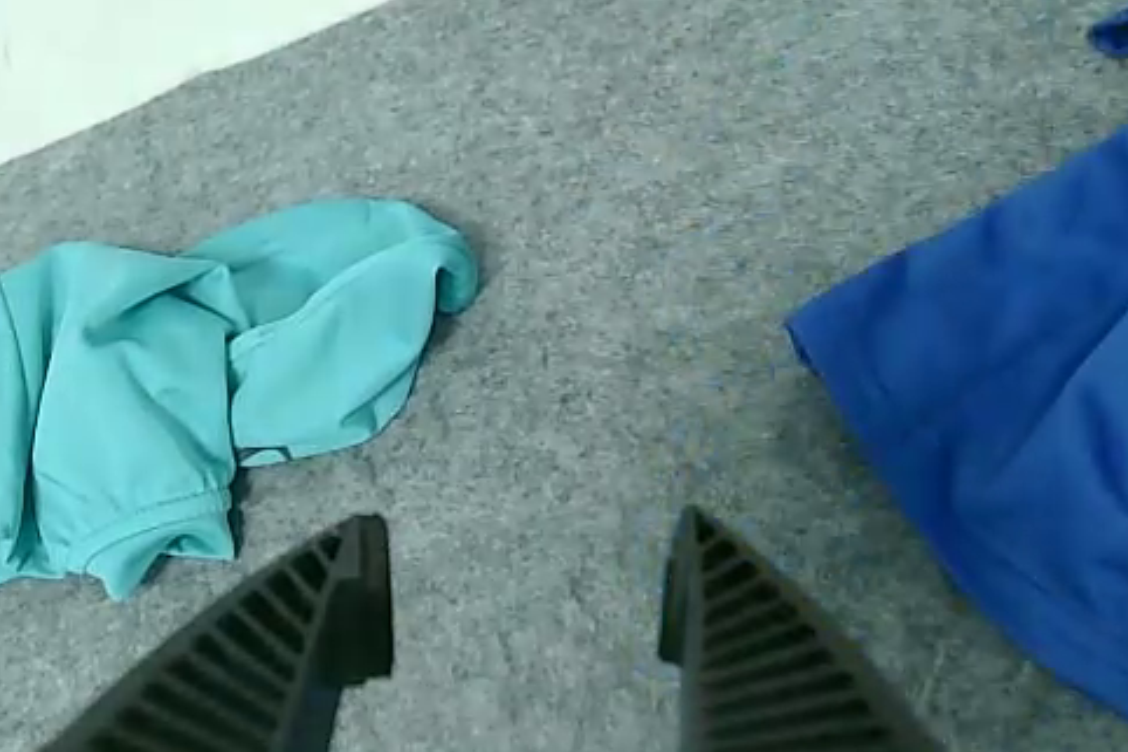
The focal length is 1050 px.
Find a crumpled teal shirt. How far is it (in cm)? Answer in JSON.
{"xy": [155, 392], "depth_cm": 36.5}
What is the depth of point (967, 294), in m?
0.321
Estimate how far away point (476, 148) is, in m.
0.434
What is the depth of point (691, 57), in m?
0.425
